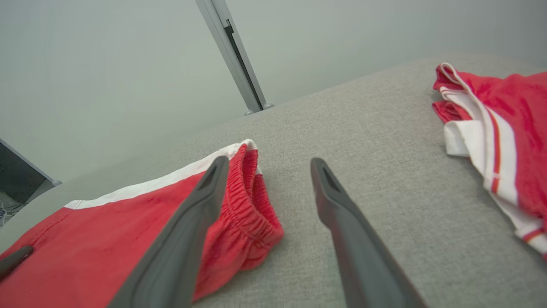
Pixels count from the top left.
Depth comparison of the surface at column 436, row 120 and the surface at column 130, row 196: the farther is the surface at column 130, row 196.
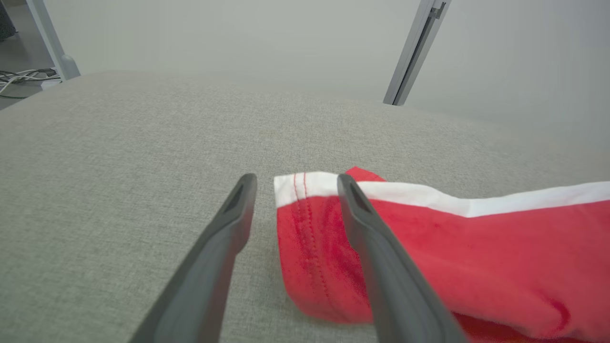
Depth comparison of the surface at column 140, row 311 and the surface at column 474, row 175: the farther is the surface at column 474, row 175.
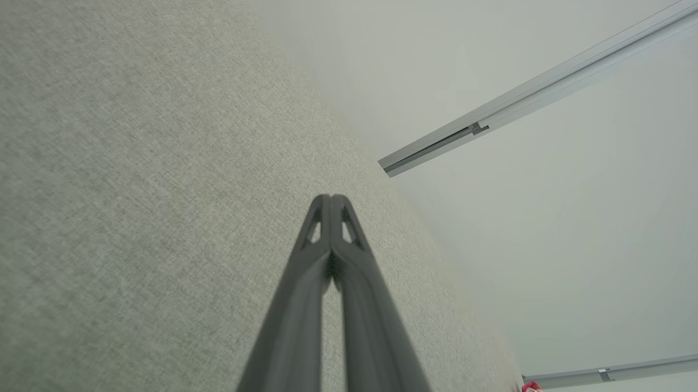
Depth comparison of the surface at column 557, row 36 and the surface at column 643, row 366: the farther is the surface at column 643, row 366.
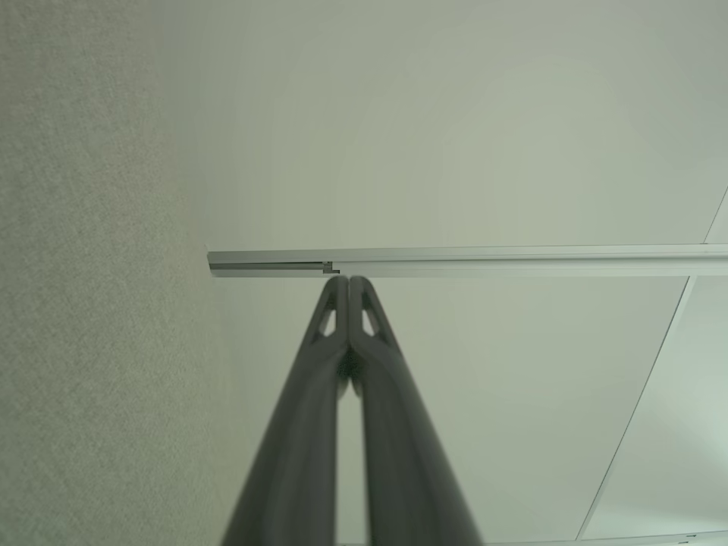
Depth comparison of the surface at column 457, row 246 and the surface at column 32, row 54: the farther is the surface at column 457, row 246.
